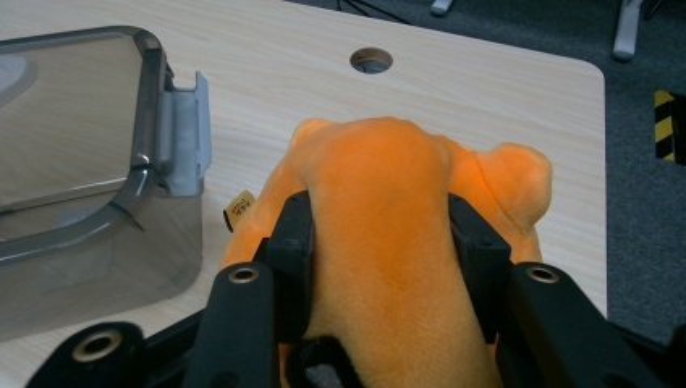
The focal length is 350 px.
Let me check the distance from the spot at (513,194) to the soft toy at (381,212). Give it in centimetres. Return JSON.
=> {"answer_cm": 5.4}
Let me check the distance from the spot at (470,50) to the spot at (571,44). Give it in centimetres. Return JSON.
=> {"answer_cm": 131.7}
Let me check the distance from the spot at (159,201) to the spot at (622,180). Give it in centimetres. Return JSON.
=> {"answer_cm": 124.8}
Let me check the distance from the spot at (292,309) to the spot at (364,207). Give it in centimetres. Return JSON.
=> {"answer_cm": 2.8}
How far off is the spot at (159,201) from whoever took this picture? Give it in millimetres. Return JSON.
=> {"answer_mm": 189}
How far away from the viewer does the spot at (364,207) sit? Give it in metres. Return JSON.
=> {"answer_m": 0.084}
